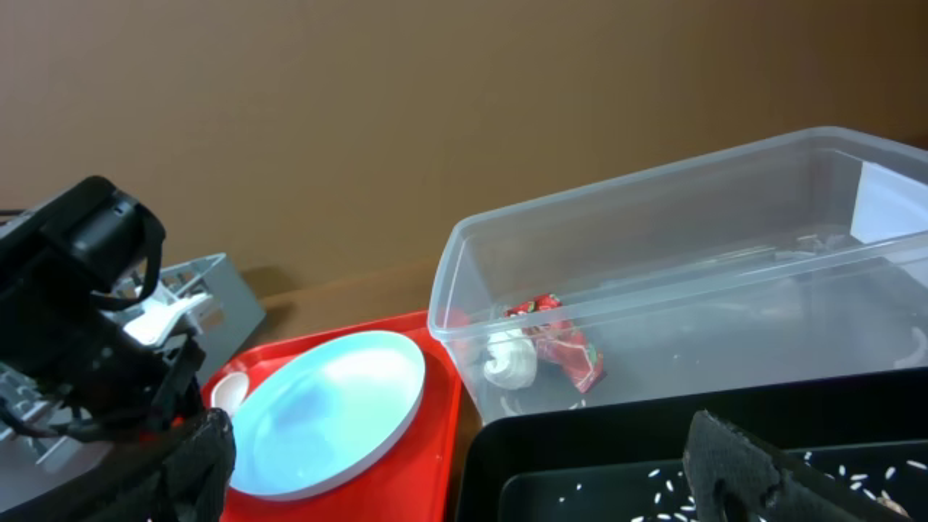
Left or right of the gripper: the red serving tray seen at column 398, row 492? The answer is left.
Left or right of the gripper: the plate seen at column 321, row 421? The answer is left.
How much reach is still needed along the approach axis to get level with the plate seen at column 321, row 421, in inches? About 9.4 in along the axis.
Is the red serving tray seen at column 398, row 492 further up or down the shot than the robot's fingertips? The red serving tray seen at column 398, row 492 is further down in the shot.
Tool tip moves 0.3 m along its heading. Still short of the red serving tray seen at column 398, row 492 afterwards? Nope.
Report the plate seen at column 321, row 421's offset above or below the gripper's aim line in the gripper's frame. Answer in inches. Shift 8.8 in down.
